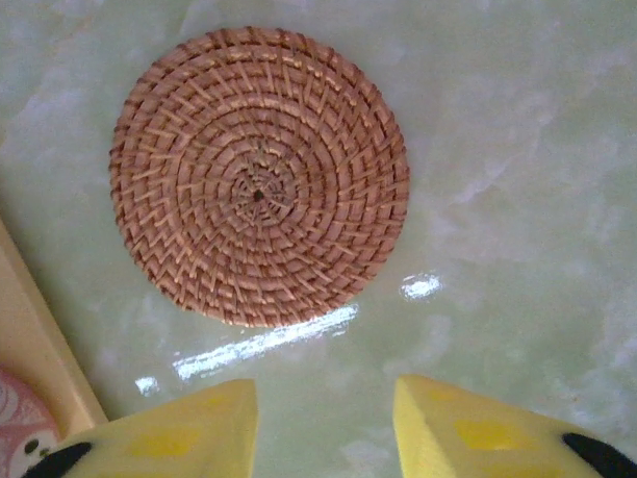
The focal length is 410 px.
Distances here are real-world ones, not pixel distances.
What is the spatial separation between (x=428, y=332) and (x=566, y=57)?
0.114m

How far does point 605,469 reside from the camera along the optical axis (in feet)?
0.181

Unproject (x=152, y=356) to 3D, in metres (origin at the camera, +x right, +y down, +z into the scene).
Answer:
(-0.068, 0.048, 0.166)

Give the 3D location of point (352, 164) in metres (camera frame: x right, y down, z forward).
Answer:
(0.012, -0.027, 0.144)

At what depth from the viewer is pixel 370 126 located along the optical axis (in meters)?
0.141

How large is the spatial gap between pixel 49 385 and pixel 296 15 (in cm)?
17.1

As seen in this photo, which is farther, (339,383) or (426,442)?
(339,383)

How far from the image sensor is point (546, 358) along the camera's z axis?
0.172m

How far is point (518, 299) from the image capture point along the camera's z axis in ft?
0.539

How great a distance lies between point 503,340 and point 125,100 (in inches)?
6.82

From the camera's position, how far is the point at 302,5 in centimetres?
13.5

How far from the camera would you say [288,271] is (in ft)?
0.505

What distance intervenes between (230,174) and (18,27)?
0.084m

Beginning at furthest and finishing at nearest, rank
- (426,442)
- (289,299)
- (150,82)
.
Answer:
(289,299)
(150,82)
(426,442)

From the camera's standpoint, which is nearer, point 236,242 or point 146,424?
point 146,424

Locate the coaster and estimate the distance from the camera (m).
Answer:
(259,190), 0.147 m

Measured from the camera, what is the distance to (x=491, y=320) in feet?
0.546

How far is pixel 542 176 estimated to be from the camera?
0.152m
